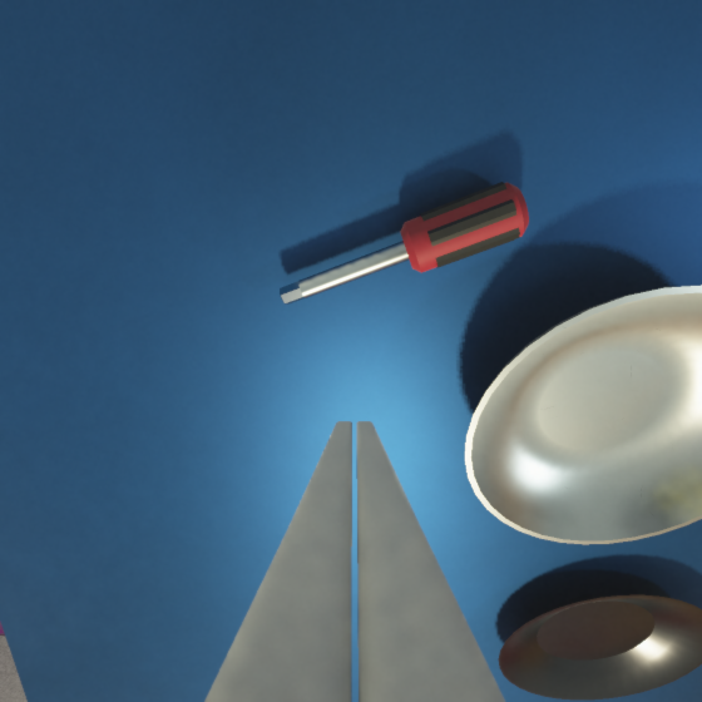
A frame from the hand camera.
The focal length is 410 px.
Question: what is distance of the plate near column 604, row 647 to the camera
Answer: Around 35cm.

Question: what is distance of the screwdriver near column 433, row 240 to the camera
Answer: Around 16cm.

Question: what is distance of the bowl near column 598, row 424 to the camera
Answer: Around 23cm.

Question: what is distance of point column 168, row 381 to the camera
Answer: Around 23cm.

